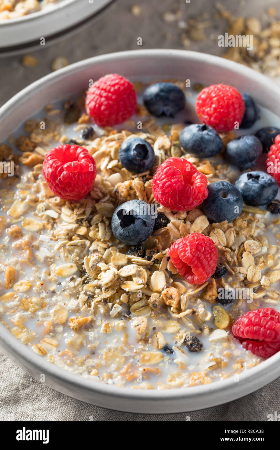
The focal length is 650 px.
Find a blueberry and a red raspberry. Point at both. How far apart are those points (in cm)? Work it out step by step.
Blueberry: at (132, 222), depth ~ 23.5 cm
Red raspberry: at (179, 185), depth ~ 23.2 cm
Gap in the image plane ~ 2.1 cm
Depth gap = 23.5 - 23.2 = 0.3 cm
Straight-line distance = sqrt(gap in the image plane**2 + depth gap**2) = sqrt(2.1**2 + 0.3**2) = 2.1 cm
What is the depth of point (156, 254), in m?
0.239
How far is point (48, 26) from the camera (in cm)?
29.1
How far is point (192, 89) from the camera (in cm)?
28.3
